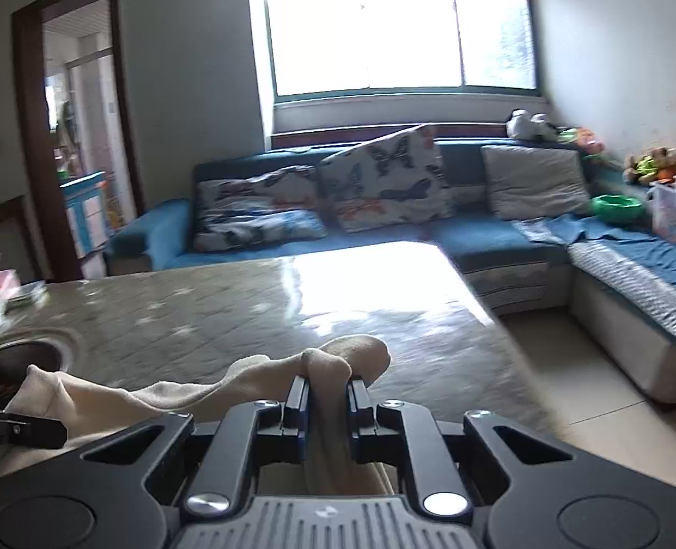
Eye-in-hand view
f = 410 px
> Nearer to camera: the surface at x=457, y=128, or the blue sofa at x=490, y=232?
The blue sofa at x=490, y=232.
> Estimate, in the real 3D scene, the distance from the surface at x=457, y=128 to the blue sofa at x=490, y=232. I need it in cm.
About 95.7 cm.
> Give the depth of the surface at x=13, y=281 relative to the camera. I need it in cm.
About 60.5 cm.
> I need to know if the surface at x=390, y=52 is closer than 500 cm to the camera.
Yep.
